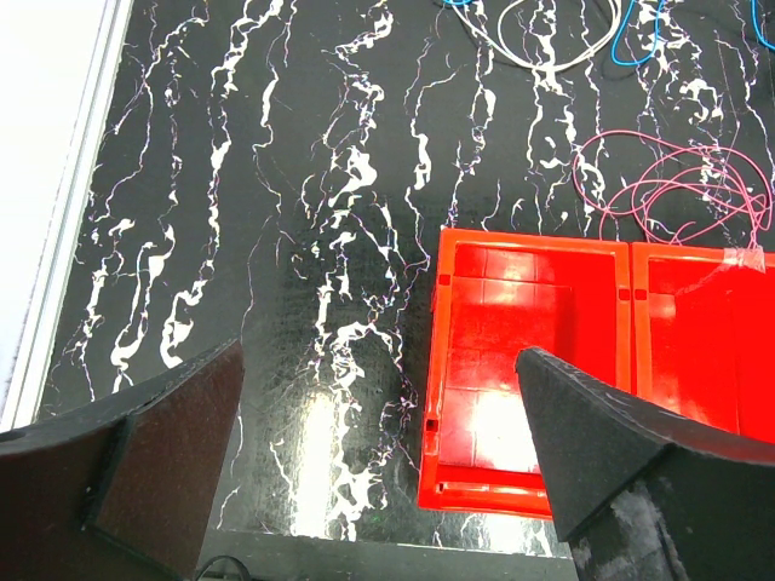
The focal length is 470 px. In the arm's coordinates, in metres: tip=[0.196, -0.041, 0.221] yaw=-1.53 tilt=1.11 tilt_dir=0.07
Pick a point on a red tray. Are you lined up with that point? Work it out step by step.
Red tray: at (512, 291)
Where the gripper would land, going straight down: (398, 388)
Gap right in the image ~ 0.089 m
Gap up in the image ~ 0.075 m
Image right, in the arm's axes = (cos(yaw), sin(yaw)) = (cos(-1.53), sin(-1.53)) = (0.041, -0.999)
Image up, in the arm's axes = (-sin(yaw), cos(yaw)) = (0.999, 0.041)
Move = gap right * image right + gap up * image up = 0.089 * (0.041, -0.999) + 0.075 * (0.999, 0.041) = (0.079, -0.086) m
New position = tip + move = (0.196, -0.041) + (0.079, -0.086) = (0.275, -0.127) m
Length of the move = sqrt(0.079**2 + (-0.086)**2) = 0.117 m
Lined up (within 0.02 m)? 0.117 >= 0.02, so no
